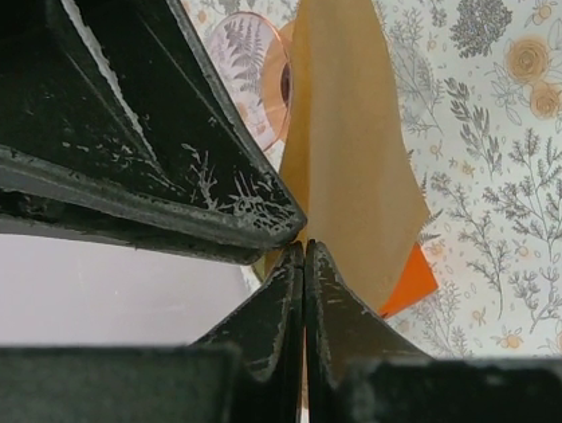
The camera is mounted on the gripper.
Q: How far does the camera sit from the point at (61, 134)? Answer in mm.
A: 118 millimeters.
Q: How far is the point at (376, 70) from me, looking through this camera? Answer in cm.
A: 19.1 centimeters.
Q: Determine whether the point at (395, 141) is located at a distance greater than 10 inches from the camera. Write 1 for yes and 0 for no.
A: 0
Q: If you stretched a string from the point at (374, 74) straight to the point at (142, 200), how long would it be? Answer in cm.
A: 10.6 centimeters.
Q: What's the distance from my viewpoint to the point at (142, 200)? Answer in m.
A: 0.122 meters.
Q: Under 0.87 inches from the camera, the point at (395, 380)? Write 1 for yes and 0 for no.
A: 0
